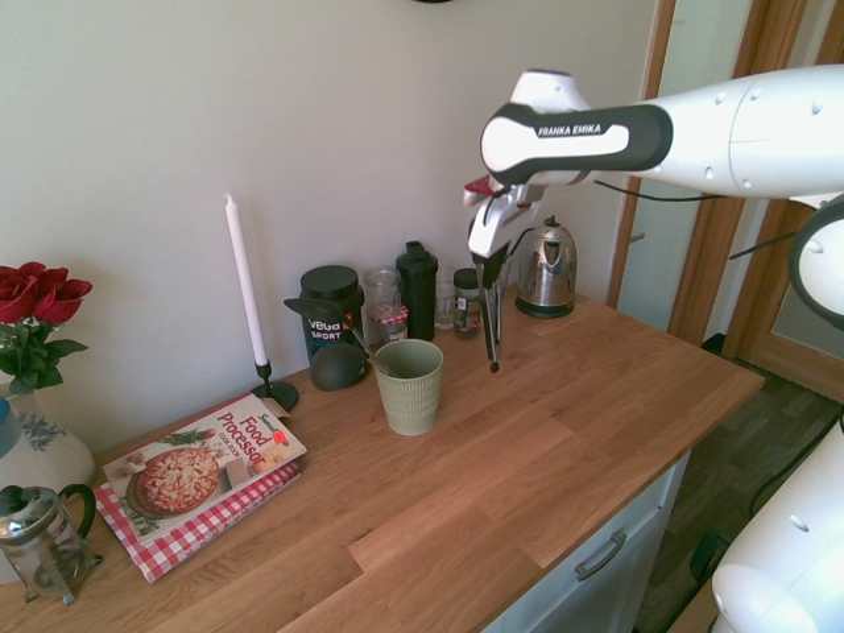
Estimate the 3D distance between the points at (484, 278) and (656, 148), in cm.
43.2
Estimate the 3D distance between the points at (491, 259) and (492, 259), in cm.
0.3
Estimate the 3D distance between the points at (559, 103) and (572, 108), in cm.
2.4
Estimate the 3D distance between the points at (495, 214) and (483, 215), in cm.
1.8
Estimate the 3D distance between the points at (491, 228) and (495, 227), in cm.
0.6
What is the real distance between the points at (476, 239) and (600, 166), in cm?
25.7
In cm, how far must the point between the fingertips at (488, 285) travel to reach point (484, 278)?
1.9
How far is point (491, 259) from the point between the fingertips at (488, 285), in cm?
6.1
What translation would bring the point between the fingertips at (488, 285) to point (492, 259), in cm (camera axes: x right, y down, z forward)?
0.1, -4.1, -4.6
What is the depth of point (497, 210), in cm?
75.1
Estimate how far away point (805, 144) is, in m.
0.407
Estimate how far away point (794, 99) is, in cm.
41.2
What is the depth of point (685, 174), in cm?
50.3
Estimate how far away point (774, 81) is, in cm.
43.4
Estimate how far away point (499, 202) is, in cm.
76.3
